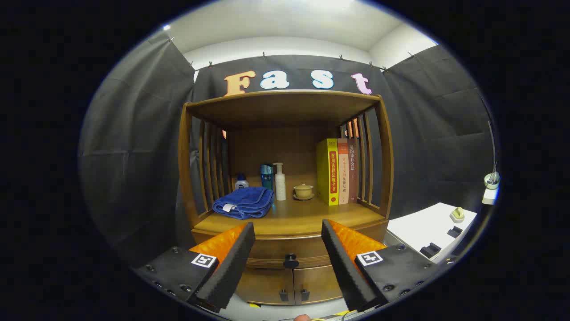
The small blue-capped bottle located at (242, 181) sits 62.3cm from the camera.
The estimated depth of the shut drawer located at (271, 255) from the camera is 31.4cm.
From the viewpoint of this photo, the folded blue towel located at (244, 203) is 43.3cm away.
When the saucer located at (304, 198) and the wooden roof located at (285, 100) are compared by distance to the camera, the closer is the wooden roof.
The actual distance between the folded blue towel located at (244, 203) and the shut drawer located at (271, 255) is close to 20.4cm.
The camera sees the white pump bottle located at (280, 182) at a depth of 62.9cm.
The range from the camera to the spot at pixel (345, 76) is 93.1cm.
Depth-wise, of the spot at pixel (241, 179) and the spot at pixel (259, 218), the nearer is the spot at pixel (259, 218).
